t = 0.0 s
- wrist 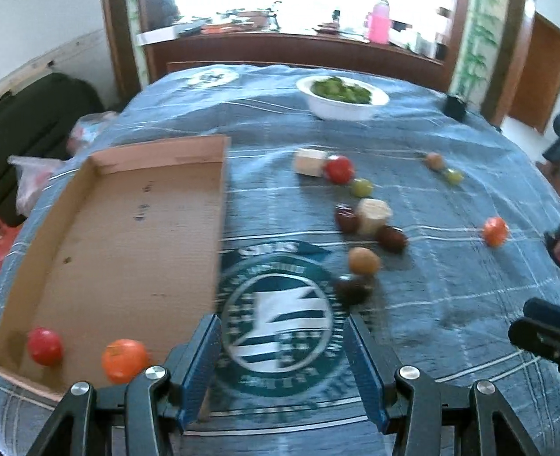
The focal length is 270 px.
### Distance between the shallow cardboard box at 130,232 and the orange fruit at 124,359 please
Roughly 14.3cm.

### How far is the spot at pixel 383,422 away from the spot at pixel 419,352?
That's roughly 14.3cm.

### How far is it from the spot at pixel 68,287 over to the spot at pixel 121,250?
The distance is about 6.9cm.

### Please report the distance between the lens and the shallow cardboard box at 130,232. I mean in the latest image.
Looks like 24.6cm.

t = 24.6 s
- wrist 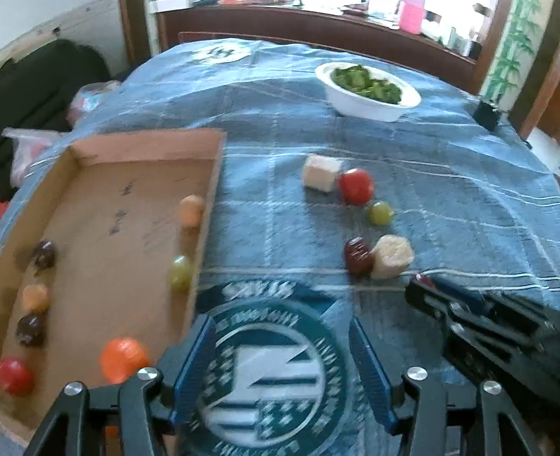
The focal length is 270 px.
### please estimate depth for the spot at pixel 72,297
Roughly 17.0cm from the viewpoint.

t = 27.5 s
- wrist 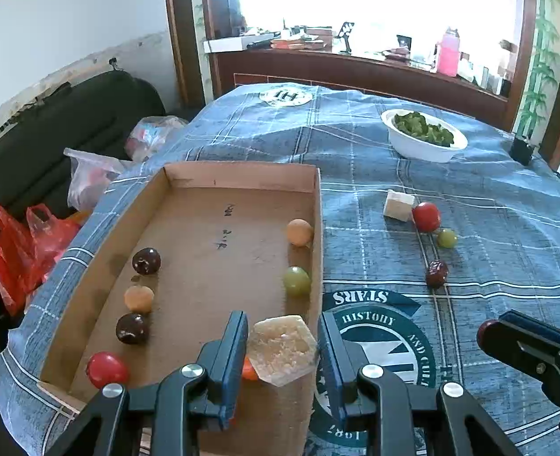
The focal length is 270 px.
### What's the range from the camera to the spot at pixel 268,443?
About 13.8cm.

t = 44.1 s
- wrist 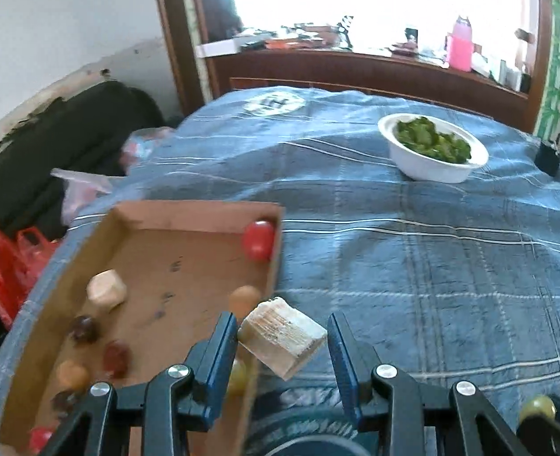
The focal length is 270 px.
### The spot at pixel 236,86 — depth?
The depth is 99.9cm.

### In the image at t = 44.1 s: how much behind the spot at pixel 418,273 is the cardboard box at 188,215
Something like 5.3cm.

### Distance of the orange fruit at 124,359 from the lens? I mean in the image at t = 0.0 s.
13.7cm from the camera.

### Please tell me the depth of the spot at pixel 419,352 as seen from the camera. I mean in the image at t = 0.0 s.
Its depth is about 17.2cm.

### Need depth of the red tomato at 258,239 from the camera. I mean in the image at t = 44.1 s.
It's roughly 22.4cm from the lens.

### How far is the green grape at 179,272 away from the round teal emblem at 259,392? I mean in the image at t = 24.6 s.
My estimate is 9.7cm.

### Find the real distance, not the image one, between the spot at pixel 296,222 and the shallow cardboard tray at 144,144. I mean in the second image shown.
That's roughly 18.4cm.

